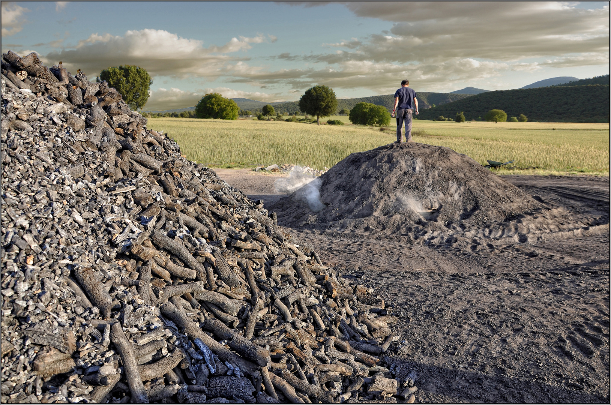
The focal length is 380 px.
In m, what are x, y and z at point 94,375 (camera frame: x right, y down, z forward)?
(-1.60, 1.31, 2.85)

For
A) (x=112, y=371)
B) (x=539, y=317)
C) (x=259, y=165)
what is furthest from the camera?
(x=259, y=165)

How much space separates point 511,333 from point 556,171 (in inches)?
590

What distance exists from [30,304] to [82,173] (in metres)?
1.62

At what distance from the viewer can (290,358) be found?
3.60m

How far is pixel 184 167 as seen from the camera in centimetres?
541

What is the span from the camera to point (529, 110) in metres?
76.2

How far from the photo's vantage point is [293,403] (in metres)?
3.24

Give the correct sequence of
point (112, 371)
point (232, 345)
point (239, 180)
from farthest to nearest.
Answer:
point (239, 180) > point (232, 345) > point (112, 371)

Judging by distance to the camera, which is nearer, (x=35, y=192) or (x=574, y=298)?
(x=35, y=192)

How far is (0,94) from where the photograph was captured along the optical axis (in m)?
4.18

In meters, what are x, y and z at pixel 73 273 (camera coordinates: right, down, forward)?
(-2.04, 0.62, 3.32)

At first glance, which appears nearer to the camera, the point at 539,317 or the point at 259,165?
the point at 539,317

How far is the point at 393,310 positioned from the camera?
5324 mm

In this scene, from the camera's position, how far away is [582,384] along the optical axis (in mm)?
3854

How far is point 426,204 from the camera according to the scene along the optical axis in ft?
32.8

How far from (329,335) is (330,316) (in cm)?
25

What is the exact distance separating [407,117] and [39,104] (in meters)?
9.60

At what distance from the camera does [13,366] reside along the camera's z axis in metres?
2.73

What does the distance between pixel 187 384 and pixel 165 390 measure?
0.64 ft

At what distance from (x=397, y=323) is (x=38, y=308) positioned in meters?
3.97

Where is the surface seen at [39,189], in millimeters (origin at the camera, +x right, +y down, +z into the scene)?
(-2607, -127, 3693)

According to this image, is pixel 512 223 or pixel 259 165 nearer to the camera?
pixel 512 223
